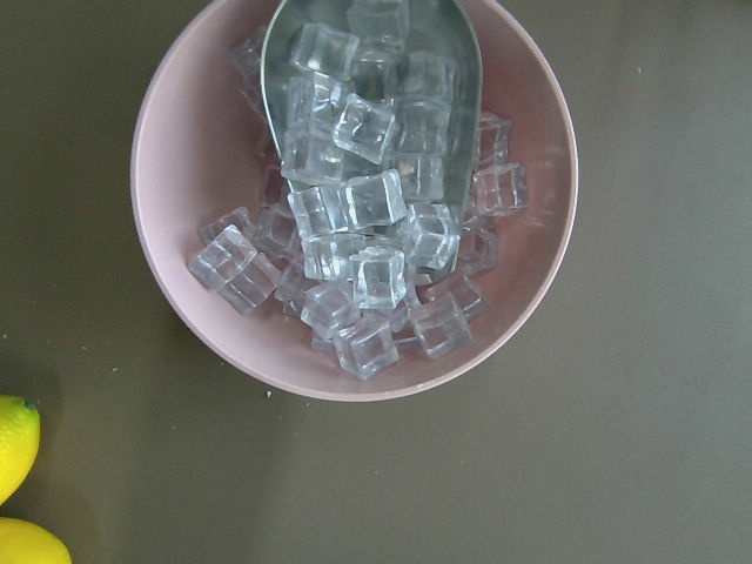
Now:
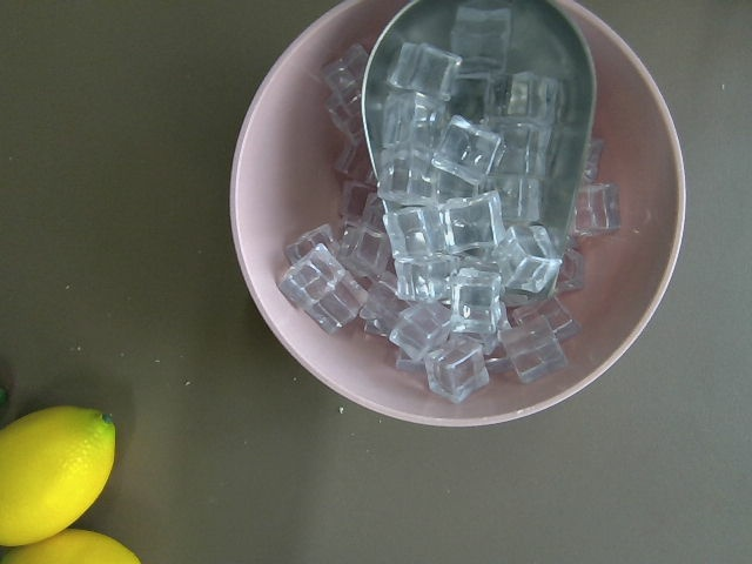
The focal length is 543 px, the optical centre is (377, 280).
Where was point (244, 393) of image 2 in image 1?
[172, 378]
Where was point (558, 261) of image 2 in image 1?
[456, 237]
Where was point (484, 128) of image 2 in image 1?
[384, 107]
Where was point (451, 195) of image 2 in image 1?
[356, 174]
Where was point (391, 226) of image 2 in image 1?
[297, 205]
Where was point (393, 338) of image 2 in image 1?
[304, 318]
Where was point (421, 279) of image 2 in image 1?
[325, 257]
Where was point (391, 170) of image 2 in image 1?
[294, 150]
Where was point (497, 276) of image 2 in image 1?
[399, 253]
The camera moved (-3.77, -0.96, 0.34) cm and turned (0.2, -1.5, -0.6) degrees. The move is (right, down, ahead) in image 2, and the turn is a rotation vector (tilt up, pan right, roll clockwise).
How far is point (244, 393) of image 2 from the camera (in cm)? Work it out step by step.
In image 1: (172, 378)
Lens distortion: small
With the camera's turn undone = (172, 378) rotated by (-0.2, 1.5, 0.6) degrees = (187, 377)
Disparity in x = 187 - 244 = -57 px
Pixels from centre = 187 - 377 = -190 px
Depth = (focal length * move right - pixels from centre * move ahead) / disparity = (543 * (-3.77) - (-190) * 0.34) / (-57) = (-2047.11 - (-64.6)) / (-57) = -1982.51 / (-57) = 34.8 cm
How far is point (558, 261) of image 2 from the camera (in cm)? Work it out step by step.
In image 1: (456, 237)
Lens distortion: small
With the camera's turn undone = (456, 237) rotated by (-0.2, 1.5, 0.6) degrees = (471, 240)
Disparity in x = 471 - 558 = -87 px
Pixels from centre = 471 - 377 = 94 px
Depth = (focal length * move right - pixels from centre * move ahead) / disparity = (543 * (-3.77) - 94 * 0.34) / (-87) = (-2047.11 - 31.96) / (-87) = -2079.07 / (-87) = 23.9 cm
